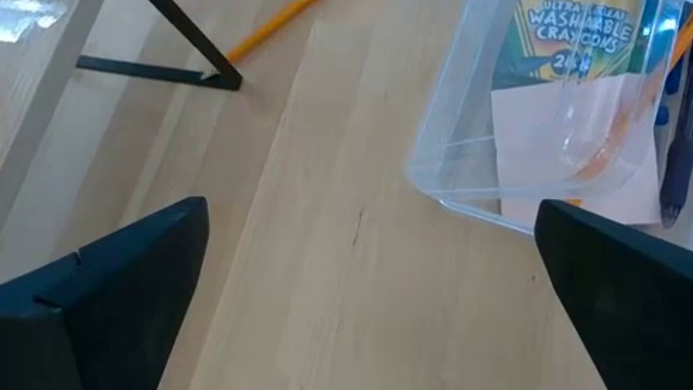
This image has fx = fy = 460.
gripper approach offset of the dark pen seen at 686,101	14.4 cm
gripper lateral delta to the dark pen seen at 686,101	right by 18.5 cm
